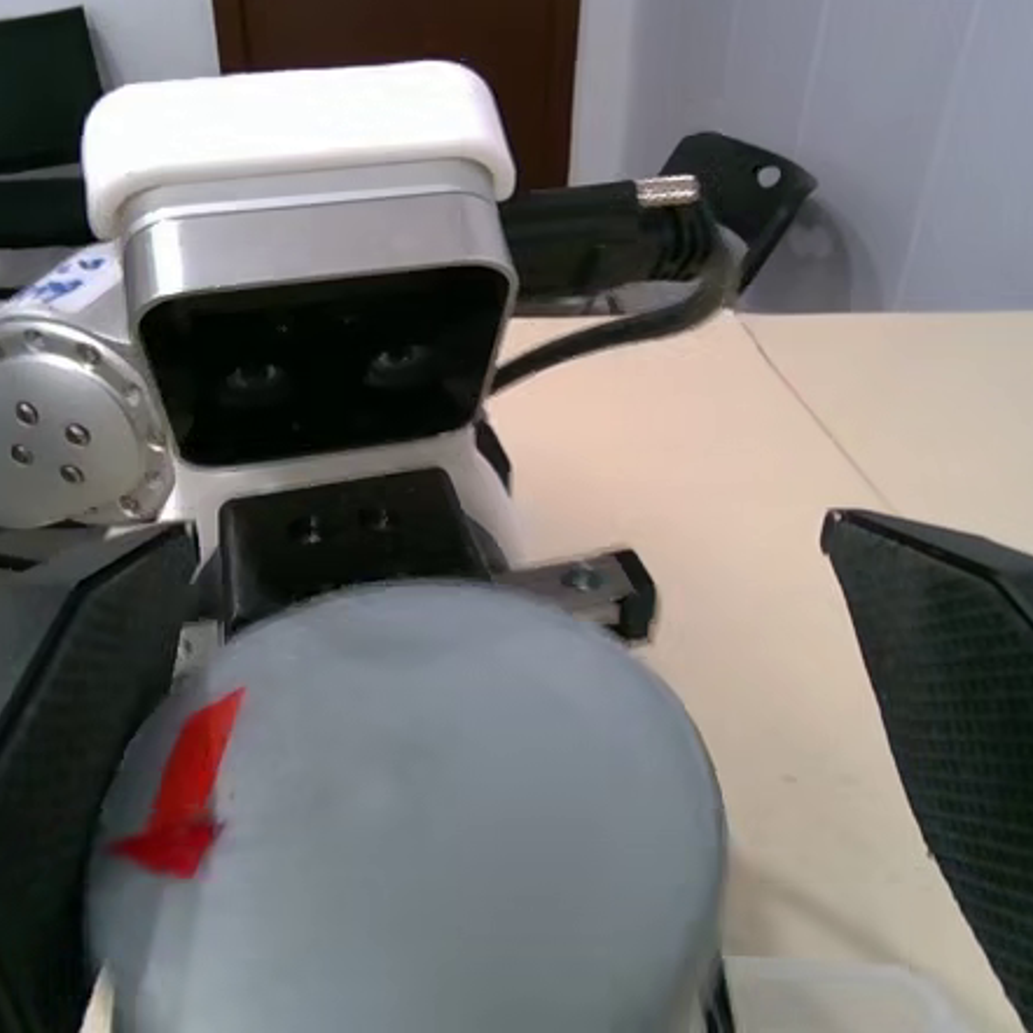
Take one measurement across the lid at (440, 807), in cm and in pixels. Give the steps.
Real size ≈ 5.0 cm
Endpoints: (104, 807), (723, 807)
Apparent size = 723 - 104 = 619 px
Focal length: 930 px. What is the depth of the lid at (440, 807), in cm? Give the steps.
Distance from the camera = focal length * real size / apparent size = 930 * 5.0 / 619 = 7.5 cm
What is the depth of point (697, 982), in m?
0.07
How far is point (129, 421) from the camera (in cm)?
21.1
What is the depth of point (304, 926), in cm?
6.3
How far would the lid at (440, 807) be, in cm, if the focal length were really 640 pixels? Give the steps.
Distance from the camera = focal length * real size / apparent size = 640 * 5.0 / 619 = 5.2 cm
